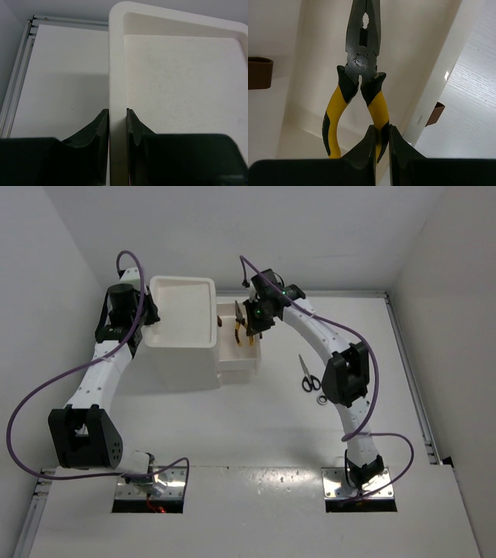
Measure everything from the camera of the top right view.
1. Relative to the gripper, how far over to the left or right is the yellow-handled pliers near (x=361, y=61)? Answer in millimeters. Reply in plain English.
12 millimetres to the left.
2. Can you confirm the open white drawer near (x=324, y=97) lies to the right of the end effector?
No
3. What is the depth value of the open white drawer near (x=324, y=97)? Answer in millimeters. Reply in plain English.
The depth is 225 millimetres.
